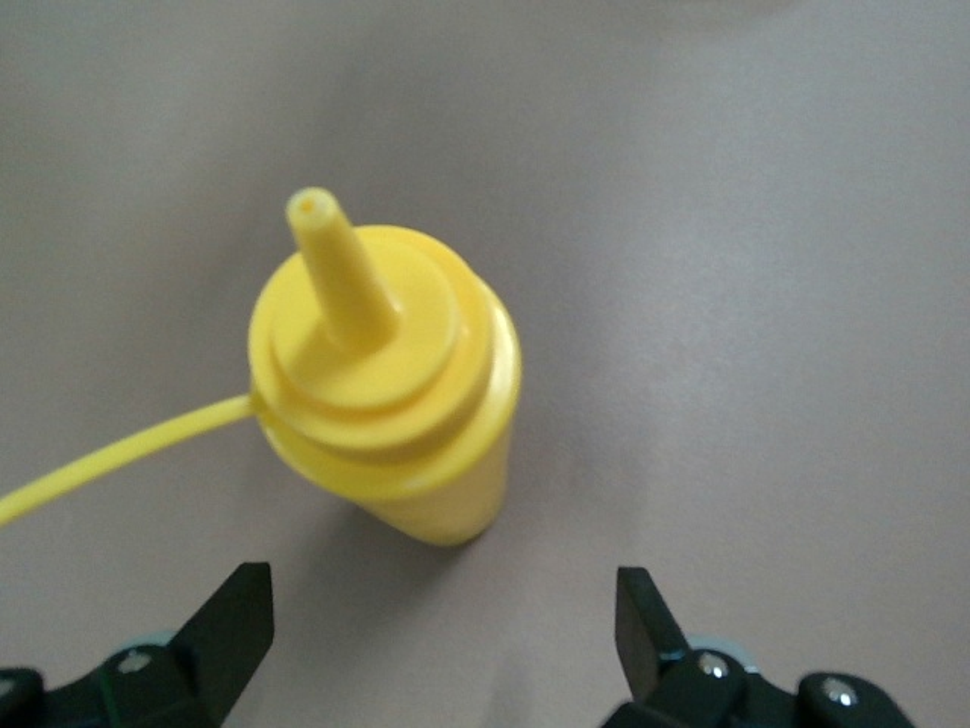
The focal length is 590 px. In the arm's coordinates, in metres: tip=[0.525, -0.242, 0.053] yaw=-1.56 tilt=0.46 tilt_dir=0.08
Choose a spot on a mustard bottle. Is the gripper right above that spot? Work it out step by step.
Mustard bottle: at (399, 404)
Where the gripper would land: (464, 579)
Gap right in the image ≈ 0.000 m
Gap up in the image ≈ 0.025 m
Image right, in the arm's axes = (cos(yaw), sin(yaw)) = (cos(-1.56), sin(-1.56)) = (0.011, -1.000)
Image up, in the arm's axes = (-sin(yaw), cos(yaw)) = (1.000, 0.011)
Move = gap right · image right + gap up · image up = 0.000 · (0.011, -1.000) + 0.025 · (1.000, 0.011) = (0.025, 0.000) m
New position = tip + move = (0.525, -0.242) + (0.025, 0.000) = (0.550, -0.242) m
Distance to move = √(0.025² + 0.000²) = 0.025 m
Lined up (within 0.02 m)? 0.025 ≥ 0.02, so no
